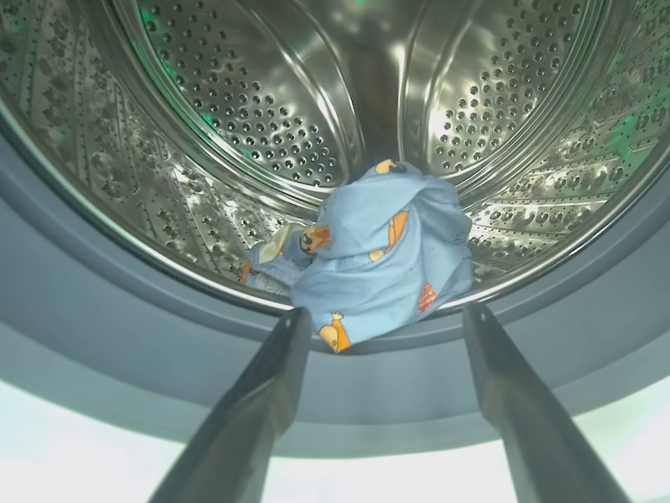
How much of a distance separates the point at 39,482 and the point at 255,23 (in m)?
0.359

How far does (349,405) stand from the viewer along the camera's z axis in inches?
7.22

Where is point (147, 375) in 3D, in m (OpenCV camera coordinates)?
(-0.073, 0.049, 0.162)

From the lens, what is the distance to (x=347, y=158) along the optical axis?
16.31 inches

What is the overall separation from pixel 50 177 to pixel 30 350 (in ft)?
0.244

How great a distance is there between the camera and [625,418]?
0.158 m

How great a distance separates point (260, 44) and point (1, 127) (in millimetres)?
258

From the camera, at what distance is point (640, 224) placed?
0.145m

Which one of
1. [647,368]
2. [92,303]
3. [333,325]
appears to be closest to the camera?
[647,368]

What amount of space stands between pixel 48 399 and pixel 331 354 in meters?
0.118

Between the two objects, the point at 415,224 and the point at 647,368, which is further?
the point at 415,224

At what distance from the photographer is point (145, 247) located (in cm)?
20.5

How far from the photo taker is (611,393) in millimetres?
141

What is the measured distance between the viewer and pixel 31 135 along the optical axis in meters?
0.170

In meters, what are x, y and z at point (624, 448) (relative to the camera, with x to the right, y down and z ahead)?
(0.144, 0.100, 0.171)

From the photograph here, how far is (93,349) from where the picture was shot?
155 millimetres

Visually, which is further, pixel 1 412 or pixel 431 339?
pixel 431 339

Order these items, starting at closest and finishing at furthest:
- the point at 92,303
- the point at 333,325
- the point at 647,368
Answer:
1. the point at 647,368
2. the point at 92,303
3. the point at 333,325

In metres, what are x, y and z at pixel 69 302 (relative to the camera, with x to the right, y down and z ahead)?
(-0.099, 0.019, 0.159)

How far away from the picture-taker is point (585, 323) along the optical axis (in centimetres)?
15.2

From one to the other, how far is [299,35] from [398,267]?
0.279 m

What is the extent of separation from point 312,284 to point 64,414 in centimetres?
11.5
